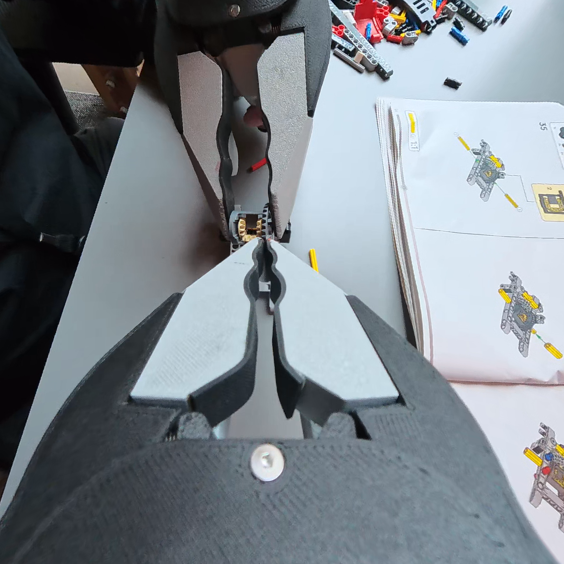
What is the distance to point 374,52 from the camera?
0.946 feet

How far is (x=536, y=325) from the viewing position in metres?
0.233

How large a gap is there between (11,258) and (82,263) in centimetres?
4.7

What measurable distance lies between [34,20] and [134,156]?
0.658 ft

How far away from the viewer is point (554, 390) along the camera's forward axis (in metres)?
0.228

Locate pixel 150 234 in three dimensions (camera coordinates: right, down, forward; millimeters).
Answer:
(-114, -41, 233)

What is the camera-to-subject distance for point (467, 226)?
25.3 centimetres

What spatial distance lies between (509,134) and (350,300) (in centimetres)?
31.3

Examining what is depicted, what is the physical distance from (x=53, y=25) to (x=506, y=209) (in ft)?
1.585

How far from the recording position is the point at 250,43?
5.98 inches

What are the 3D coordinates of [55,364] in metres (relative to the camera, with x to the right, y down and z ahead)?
(-0.170, 0.061, 0.204)

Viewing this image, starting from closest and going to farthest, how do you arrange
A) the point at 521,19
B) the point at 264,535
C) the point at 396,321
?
the point at 264,535 → the point at 396,321 → the point at 521,19

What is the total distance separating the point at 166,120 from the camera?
10.21 inches

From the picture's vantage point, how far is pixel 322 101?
278 mm

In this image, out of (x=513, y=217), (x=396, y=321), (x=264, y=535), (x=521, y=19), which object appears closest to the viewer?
(x=264, y=535)

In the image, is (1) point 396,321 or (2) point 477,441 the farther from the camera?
(1) point 396,321

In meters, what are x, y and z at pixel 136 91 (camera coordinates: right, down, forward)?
(-0.147, -0.191, 0.263)

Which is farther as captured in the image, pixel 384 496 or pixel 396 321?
pixel 396 321

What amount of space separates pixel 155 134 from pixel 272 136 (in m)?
0.173

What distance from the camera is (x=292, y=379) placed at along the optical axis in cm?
7.2

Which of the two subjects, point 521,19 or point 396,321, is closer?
point 396,321

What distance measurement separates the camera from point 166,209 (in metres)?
0.239

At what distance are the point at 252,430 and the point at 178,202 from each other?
19.4 cm
